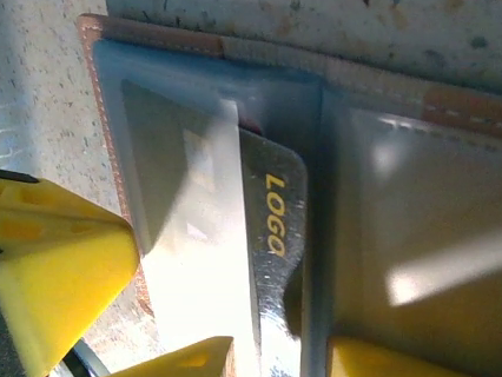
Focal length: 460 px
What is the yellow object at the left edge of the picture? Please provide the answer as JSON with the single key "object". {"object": "gripper finger"}
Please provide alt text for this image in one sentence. A dark card printed with yellow lettering sits in a clear plastic sleeve of an open holder with a stitched brown edge, resting on a speckled surface beside yellow gripper fingers.
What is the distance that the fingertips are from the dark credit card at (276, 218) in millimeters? 32mm.
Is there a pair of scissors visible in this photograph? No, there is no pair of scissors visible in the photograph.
